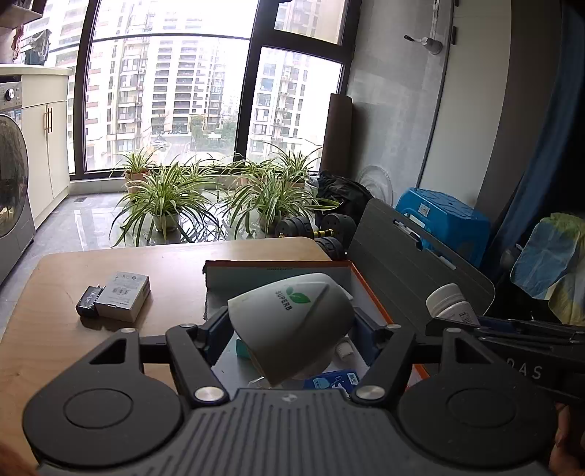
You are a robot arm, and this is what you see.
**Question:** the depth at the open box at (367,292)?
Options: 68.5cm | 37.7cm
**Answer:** 37.7cm

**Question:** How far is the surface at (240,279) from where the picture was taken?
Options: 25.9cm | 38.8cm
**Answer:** 38.8cm

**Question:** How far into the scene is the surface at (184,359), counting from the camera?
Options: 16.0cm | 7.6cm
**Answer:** 7.6cm

